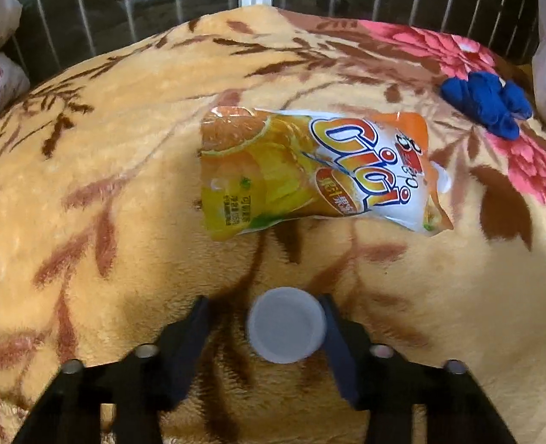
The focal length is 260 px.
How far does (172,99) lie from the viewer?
0.203 meters

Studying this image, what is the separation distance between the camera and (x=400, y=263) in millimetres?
135

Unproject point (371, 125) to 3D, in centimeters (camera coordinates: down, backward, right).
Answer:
(-5.3, -13.1, 5.4)

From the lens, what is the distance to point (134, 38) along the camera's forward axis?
41.7 cm

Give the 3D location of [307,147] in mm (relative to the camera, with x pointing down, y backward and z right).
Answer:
(-34, -117, 16)

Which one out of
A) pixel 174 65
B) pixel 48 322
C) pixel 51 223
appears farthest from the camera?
pixel 174 65

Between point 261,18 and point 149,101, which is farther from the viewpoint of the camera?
point 261,18

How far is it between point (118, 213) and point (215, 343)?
0.091 m

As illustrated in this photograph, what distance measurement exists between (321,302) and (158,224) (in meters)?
0.092

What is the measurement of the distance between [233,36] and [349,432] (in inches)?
16.06

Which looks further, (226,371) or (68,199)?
(68,199)

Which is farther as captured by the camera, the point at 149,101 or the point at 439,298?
the point at 149,101

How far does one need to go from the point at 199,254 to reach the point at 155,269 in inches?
0.93

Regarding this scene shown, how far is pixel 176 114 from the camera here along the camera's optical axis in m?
0.186

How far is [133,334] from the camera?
10.3cm

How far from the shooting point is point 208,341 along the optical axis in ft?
0.348

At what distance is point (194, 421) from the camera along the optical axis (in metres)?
0.082

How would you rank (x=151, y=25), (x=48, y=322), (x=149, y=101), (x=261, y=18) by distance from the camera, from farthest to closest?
(x=151, y=25) → (x=261, y=18) → (x=149, y=101) → (x=48, y=322)

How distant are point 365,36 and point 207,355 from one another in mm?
477

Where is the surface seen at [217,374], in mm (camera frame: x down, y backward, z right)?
(65, -98, -24)

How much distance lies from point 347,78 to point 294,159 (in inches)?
7.65

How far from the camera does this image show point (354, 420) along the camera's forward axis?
0.083m

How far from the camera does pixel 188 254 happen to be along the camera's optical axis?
0.409ft
